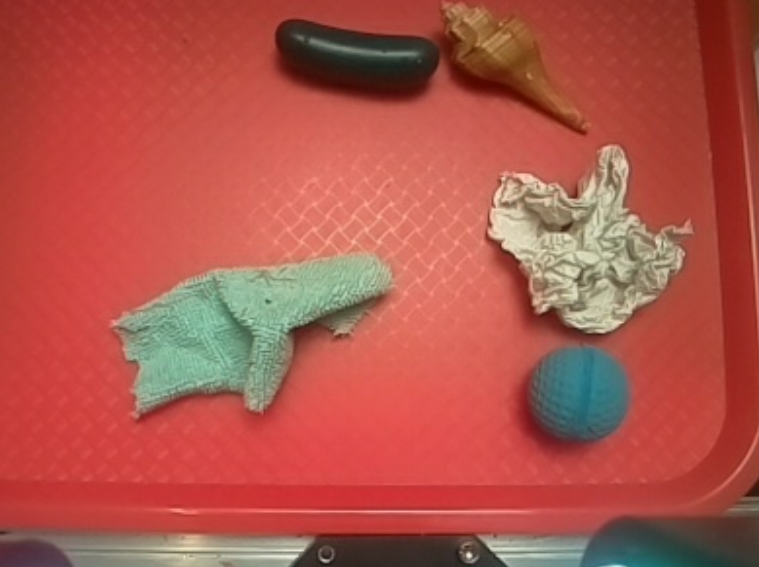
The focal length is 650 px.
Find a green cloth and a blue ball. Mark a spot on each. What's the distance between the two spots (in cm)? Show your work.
Green cloth: pixel (250, 332), depth: about 27.2 cm
Blue ball: pixel (578, 394), depth: about 25.8 cm
Gap in the image plane: about 13.6 cm
Depth gap = 27.2 - 25.8 = 1.4 cm
Distance = sqrt(gap in the image plane^2 + depth gap^2) = sqrt(13.6^2 + 1.4^2) = 13.7 cm
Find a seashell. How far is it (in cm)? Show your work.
Pixel: (506, 57)
Edges: (504, 86), (532, 33)
Size in pixels = sqrt((532 - 504)^2 + (86 - 33)^2) = 60 px
Physical size: about 2.4 cm
Distance from the camera = focal length * physical size / size in pixels = 650 * 2.4 / 60 = 26.0 cm
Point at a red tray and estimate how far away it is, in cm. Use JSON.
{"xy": [16, 490], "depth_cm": 27.5}
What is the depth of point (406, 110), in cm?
29.0
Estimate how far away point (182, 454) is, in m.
0.278
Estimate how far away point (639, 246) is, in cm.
27.4
